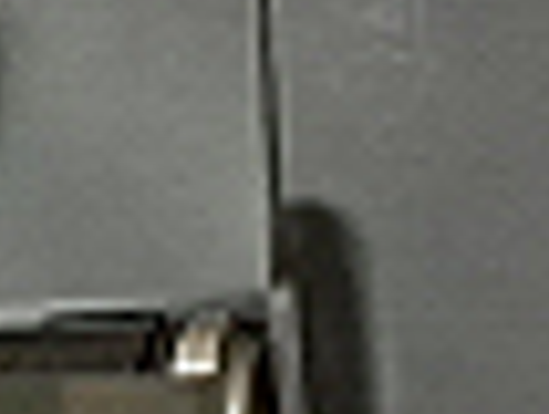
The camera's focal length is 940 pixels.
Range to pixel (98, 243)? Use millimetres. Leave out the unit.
508
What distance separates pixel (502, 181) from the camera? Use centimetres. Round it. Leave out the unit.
43
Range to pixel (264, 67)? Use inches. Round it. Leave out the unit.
19
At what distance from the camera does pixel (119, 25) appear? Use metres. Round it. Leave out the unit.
0.55
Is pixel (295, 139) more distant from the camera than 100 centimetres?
no
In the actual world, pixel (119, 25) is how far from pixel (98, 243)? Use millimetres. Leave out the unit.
132
